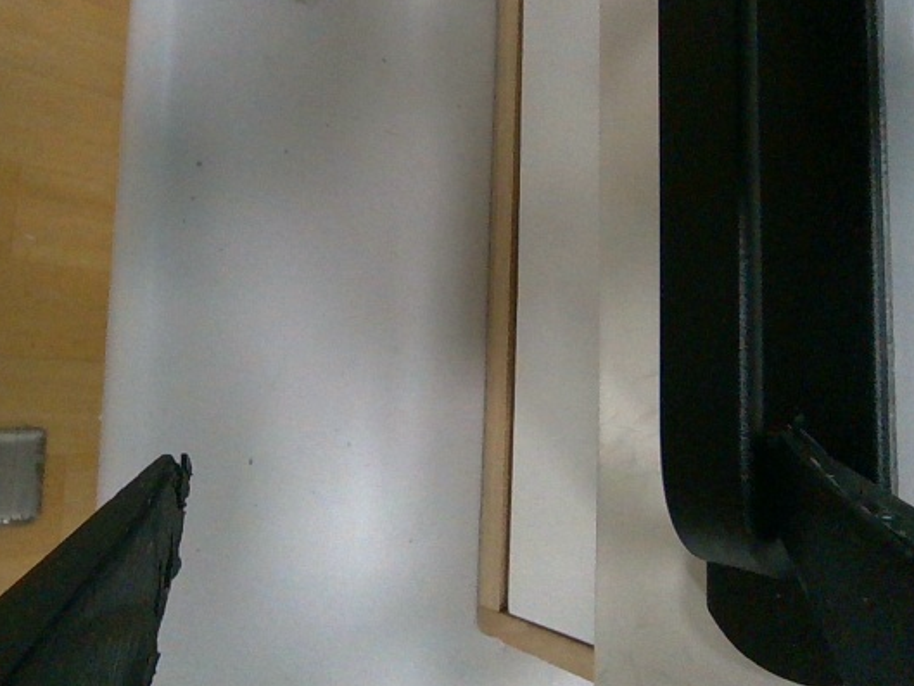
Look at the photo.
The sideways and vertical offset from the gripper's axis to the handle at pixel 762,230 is 4.4 cm right and 3.2 cm up.
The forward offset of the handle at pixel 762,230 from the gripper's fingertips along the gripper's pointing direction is 1.1 cm.
